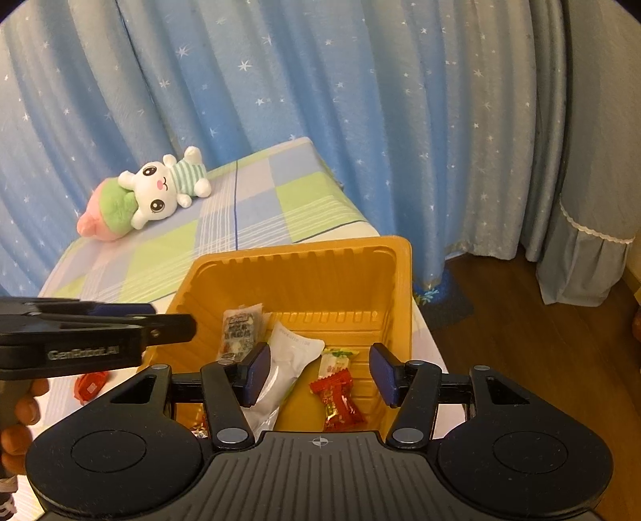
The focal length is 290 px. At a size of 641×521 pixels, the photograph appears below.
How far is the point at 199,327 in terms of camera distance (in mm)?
275

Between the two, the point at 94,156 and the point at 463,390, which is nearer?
the point at 463,390

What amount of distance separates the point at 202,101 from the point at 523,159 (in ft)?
3.385

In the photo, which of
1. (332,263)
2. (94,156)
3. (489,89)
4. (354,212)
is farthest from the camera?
(489,89)

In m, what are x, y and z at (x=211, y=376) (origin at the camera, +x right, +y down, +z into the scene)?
(-0.033, 0.030, 0.085)

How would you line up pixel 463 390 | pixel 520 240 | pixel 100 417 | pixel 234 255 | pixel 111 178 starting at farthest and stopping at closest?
pixel 520 240, pixel 111 178, pixel 234 255, pixel 463 390, pixel 100 417

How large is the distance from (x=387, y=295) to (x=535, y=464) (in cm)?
20.9

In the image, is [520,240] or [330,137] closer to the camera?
[330,137]

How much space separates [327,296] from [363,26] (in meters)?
0.728

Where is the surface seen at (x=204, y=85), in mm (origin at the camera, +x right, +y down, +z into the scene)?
(-292, -492, 619)

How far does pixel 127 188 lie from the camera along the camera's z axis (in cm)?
51.2

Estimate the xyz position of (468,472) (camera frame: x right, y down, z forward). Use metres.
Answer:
(0.028, 0.037, 0.043)

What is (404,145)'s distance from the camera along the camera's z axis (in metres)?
0.781

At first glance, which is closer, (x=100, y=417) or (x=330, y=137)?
(x=100, y=417)

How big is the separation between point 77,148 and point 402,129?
928 millimetres

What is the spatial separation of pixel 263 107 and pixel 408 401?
74.0 centimetres

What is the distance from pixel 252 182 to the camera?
1.807ft

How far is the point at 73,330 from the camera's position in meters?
0.091

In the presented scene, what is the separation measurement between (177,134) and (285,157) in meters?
0.315

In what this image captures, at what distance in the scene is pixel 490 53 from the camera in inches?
24.50

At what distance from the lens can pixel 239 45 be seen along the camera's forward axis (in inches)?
20.64

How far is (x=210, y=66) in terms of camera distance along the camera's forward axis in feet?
1.901

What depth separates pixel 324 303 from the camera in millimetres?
284
